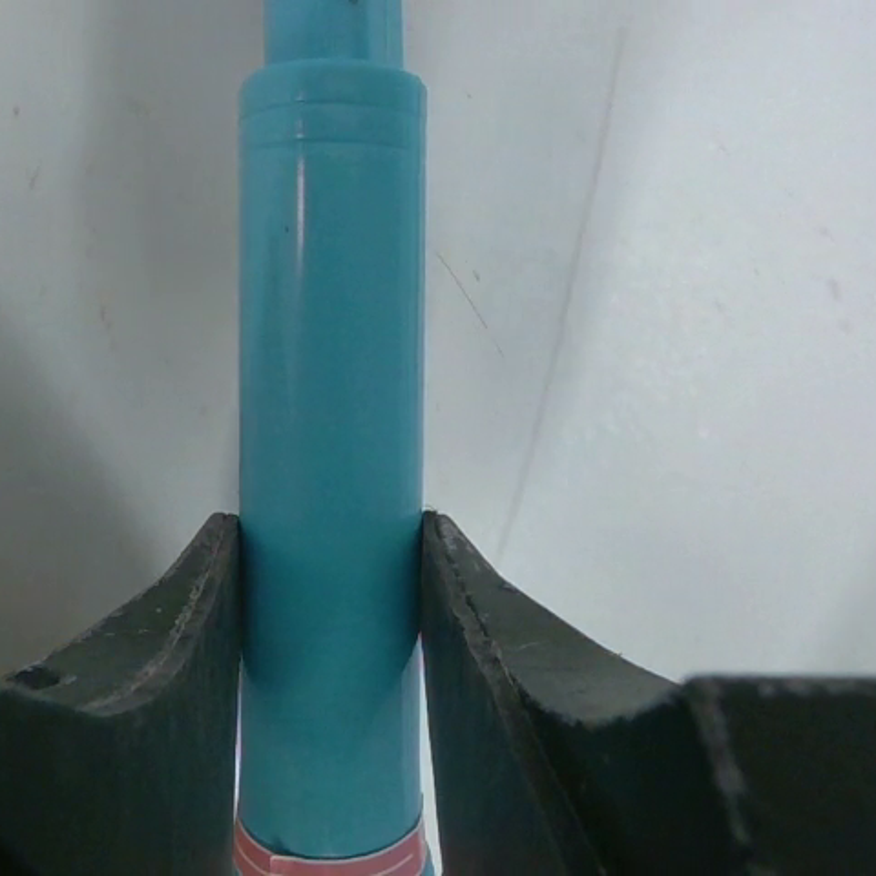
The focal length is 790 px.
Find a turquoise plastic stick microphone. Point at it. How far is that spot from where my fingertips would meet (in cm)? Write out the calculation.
Where the fingertips would meet: at (337, 531), depth ~ 14.9 cm
Turquoise plastic stick microphone: at (331, 123), depth ~ 12.1 cm
Ahead = object depth - fingertip depth = 12.1 - 14.9 = -2.8 cm
Right of the fingertips ~ -0.1 cm
Down from the fingertips ~ -6.6 cm
Total distance = sqrt(ahead**2 + right**2 + down**2) = sqrt((-2.8)**2 + (-0.1)**2 + (-6.6)**2) = 7.2 cm
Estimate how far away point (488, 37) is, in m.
0.192
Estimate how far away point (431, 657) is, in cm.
13.2
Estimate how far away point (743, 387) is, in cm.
21.1
